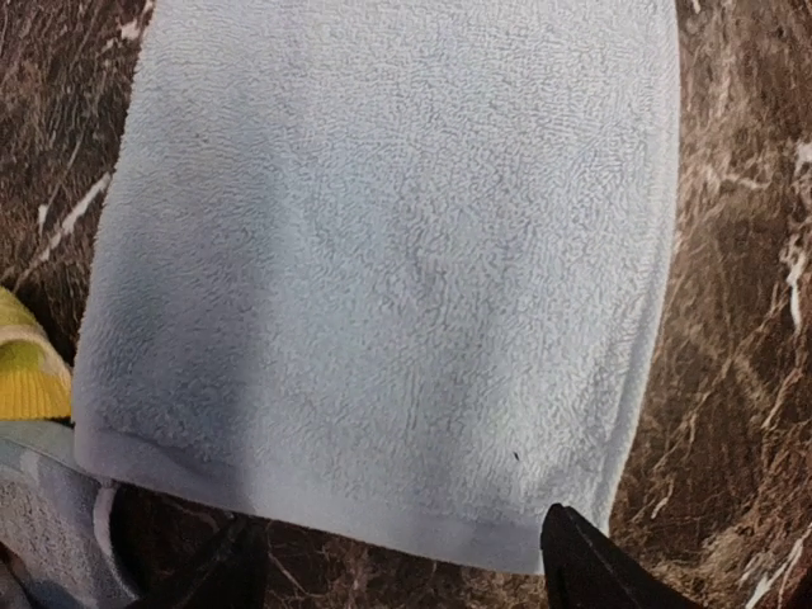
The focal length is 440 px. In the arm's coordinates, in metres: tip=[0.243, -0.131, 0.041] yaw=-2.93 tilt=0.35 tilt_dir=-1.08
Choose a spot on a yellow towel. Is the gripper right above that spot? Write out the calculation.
Yellow towel: pixel (34, 377)
Where the gripper would land: (413, 486)
Gap right in the picture ~ -0.146 m
Gap up in the picture ~ 0.026 m
Picture right, in the arm's axes = (cos(yaw), sin(yaw)) = (cos(-2.93), sin(-2.93)) = (-0.978, -0.210)
Picture up, in the arm's axes = (-sin(yaw), cos(yaw)) = (0.210, -0.978)
Move = gap right * picture right + gap up * picture up = -0.146 * (-0.978, -0.210) + 0.026 * (0.210, -0.978) = (0.148, 0.005) m
New position = tip + move = (0.243, -0.131) + (0.148, 0.005) = (0.391, -0.126) m
Length of the move = sqrt(0.148**2 + 0.005**2) = 0.148 m
Lined up (within 0.02 m)? 0.148 >= 0.02, so no
